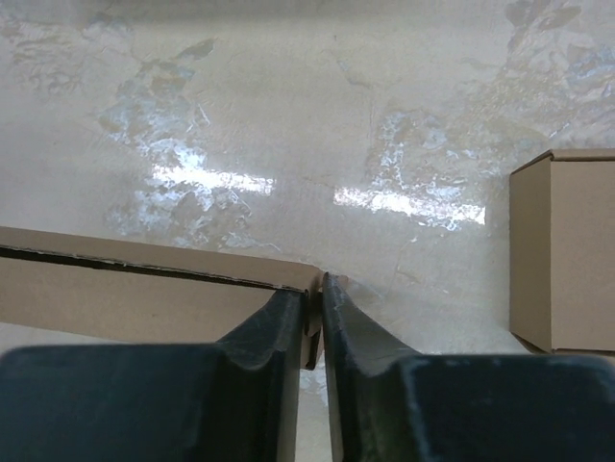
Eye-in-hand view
Question: Distance between pixel (180, 174) and pixel (496, 38) please
(in centimeters) Return JSON.
Answer: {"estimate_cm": 25.6}

Question: Distance between pixel (561, 98) and pixel (327, 139) please
(in centimeters) Return JSON.
Answer: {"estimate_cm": 16.5}

Question: Distance between pixel (135, 205) and pixel (95, 133) please
(in centimeters) Return JSON.
Answer: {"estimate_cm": 7.2}

Question: If you measured from the camera, would pixel (95, 133) or pixel (496, 38) be closer? Return JSON.
Answer: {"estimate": "pixel (496, 38)"}

Question: Depth reading at pixel (561, 98) in centimeters? Return JSON.
Answer: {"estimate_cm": 25.9}

Question: How far is pixel (180, 174) from where the picture was taken in centimeters? Return JSON.
Answer: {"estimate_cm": 30.0}

